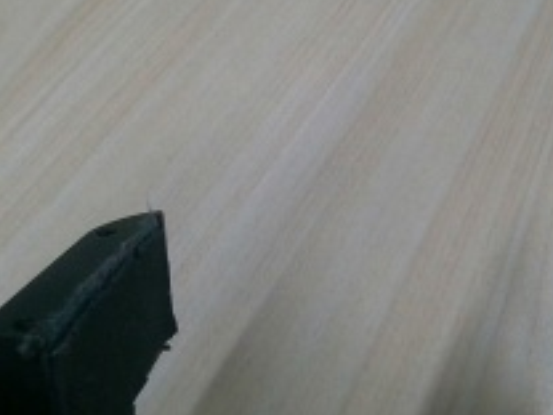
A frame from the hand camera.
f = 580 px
pixel (227, 227) depth ... 138 mm
camera range to pixel (158, 38) ... 167 mm
pixel (256, 14) z-depth ... 170 mm
distance pixel (227, 227) to pixel (487, 384) ... 68 mm
pixel (487, 384)/pixel (54, 379) closer to camera ... Pixel (54, 379)
distance between pixel (158, 38) and pixel (256, 14) ... 29 mm
pixel (267, 376) camera depth ... 121 mm
